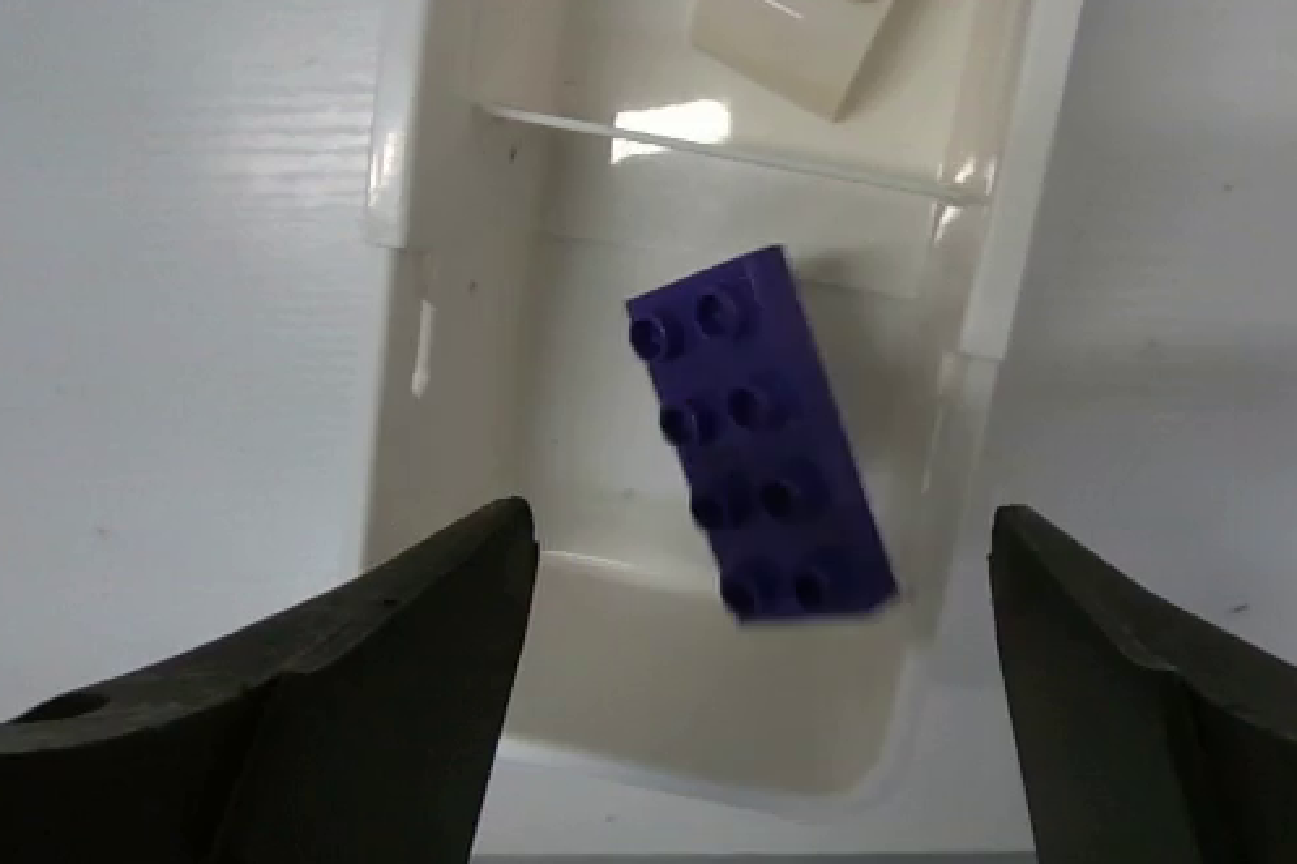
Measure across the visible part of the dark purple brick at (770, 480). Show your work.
True span ≈ 5.9 cm
Edge pixels: (699, 272), (819, 620)
Span in the image = √((819 − 699)² + (620 − 272)²) = 368 px
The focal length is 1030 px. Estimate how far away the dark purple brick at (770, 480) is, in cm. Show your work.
Depth = focal length × true span / span in the image = 1030 × 5.9 / 368 = 16.5 cm
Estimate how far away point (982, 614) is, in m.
0.23
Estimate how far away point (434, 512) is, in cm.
19.0
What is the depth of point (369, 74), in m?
0.21
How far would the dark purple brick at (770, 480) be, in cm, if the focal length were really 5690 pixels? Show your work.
Depth = focal length × true span / span in the image = 5690 × 5.9 / 368 = 91.2 cm
